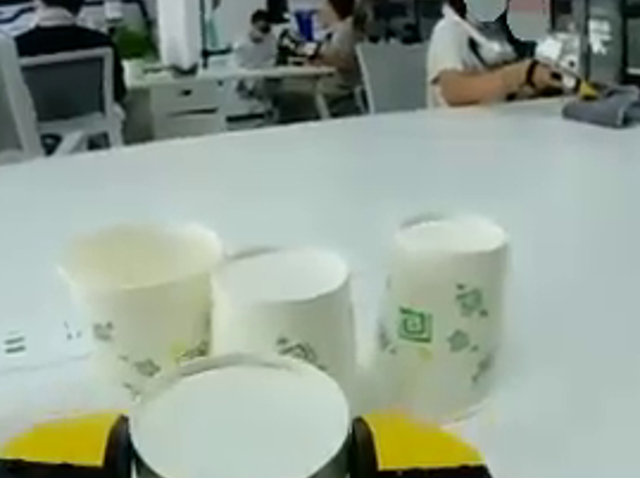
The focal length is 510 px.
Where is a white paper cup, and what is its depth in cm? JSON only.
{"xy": [281, 298], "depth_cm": 16.9}
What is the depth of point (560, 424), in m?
0.191
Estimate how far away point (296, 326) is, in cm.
16.6
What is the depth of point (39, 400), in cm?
23.5
